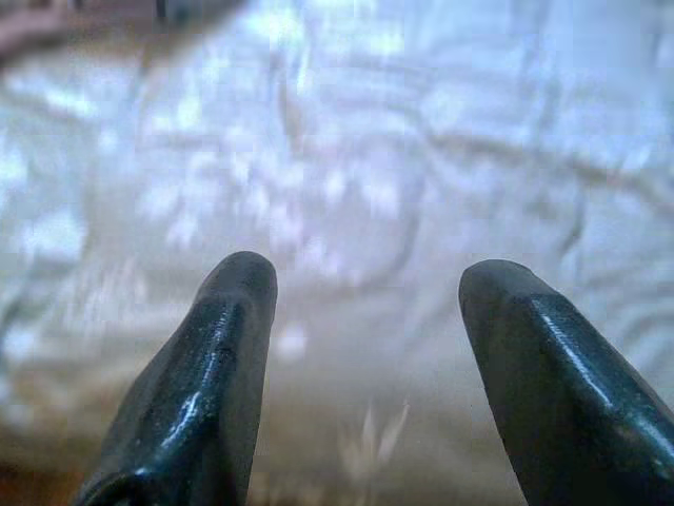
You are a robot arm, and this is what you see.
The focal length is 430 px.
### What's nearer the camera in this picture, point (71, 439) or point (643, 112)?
Point (71, 439).

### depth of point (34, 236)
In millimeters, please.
353 mm.

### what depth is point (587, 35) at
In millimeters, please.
521 mm.

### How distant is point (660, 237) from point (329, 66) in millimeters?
366 mm.

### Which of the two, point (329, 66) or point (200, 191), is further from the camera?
Point (329, 66).

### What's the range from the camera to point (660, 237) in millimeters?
379 mm.

